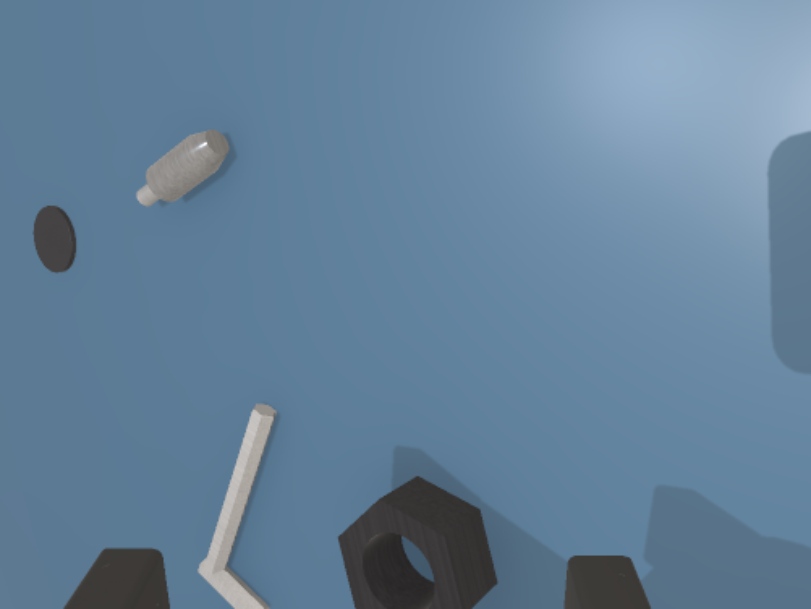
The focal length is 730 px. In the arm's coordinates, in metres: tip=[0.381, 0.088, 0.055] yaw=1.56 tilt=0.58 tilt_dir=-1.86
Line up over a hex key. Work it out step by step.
Hex key: pixel (233, 520)
Spot straight below the gripper: (533, 467)
Offset right in the image ≈ -0.095 m
Offset up in the image ≈ -0.037 m
Image right, in the arm's axes = (cos(yaw), sin(yaw)) = (cos(1.56), sin(1.56)) = (0.011, 1.000)
Image up, in the arm's axes = (-sin(yaw), cos(yaw)) = (-1.000, 0.011)
Move = offset right × image right + offset up × image up = -0.095 × (0.011, 1.000) + (-0.037) × (-1.000, 0.011) = (0.036, -0.095) m
New position = tip + move = (0.381, 0.088) + (0.036, -0.095) = (0.417, -0.007) m
Distance to move = √(0.036² + (-0.095)²) = 0.102 m
Already lined up (within 0.02 m)? 0.102 ≥ 0.02, so no
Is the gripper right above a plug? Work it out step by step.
Plug: pixel (183, 167)
Spot straight below the gripper: (533, 467)
Offset right in the image ≈ -0.101 m
Offset up in the image ≈ 0.068 m
Image right, in the arm's axes = (cos(yaw), sin(yaw)) = (cos(1.56), sin(1.56)) = (0.011, 1.000)
Image up, in the arm's axes = (-sin(yaw), cos(yaw)) = (-1.000, 0.011)
Move = offset right × image right + offset up × image up = -0.101 × (0.011, 1.000) + 0.068 × (-1.000, 0.011) = (-0.069, -0.100) m
New position = tip + move = (0.381, 0.088) + (-0.069, -0.100) = (0.312, -0.012) m
Distance to move = √((-0.069)² + (-0.100)²) = 0.121 m
Lined up (within 0.02 m)? 0.121 ≥ 0.02, so no
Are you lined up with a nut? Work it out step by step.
Nut: pixel (395, 577)
Spot straight below the gripper: (533, 467)
Offset right in the image ≈ -0.034 m
Offset up in the image ≈ -0.034 m
Image right, in the arm's axes = (cos(yaw), sin(yaw)) = (cos(1.56), sin(1.56)) = (0.011, 1.000)
Image up, in the arm's axes = (-sin(yaw), cos(yaw)) = (-1.000, 0.011)
Move = offset right × image right + offset up × image up = -0.034 × (0.011, 1.000) + (-0.034) × (-1.000, 0.011) = (0.034, -0.034) m
New position = tip + move = (0.381, 0.088) + (0.034, -0.034) = (0.415, 0.054) m
Distance to move = √(0.034² + (-0.034)²) = 0.048 m
Lined up (within 0.02 m)? 0.048 ≥ 0.02, so no
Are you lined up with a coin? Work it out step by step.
Coin: pixel (54, 238)
Spot straight below the gripper: (533, 467)
Offset right in the image ≈ -0.182 m
Offset up in the image ≈ 0.044 m
Image right, in the arm's axes = (cos(yaw), sin(yaw)) = (cos(1.56), sin(1.56)) = (0.011, 1.000)
Image up, in the arm's axes = (-sin(yaw), cos(yaw)) = (-1.000, 0.011)
Move = offset right × image right + offset up × image up = -0.182 × (0.011, 1.000) + 0.044 × (-1.000, 0.011) = (-0.046, -0.182) m
New position = tip + move = (0.381, 0.088) + (-0.046, -0.182) = (0.335, -0.094) m
Distance to move = √((-0.046)² + (-0.182)²) = 0.188 m
Lined up (within 0.02 m)? 0.188 ≥ 0.02, so no
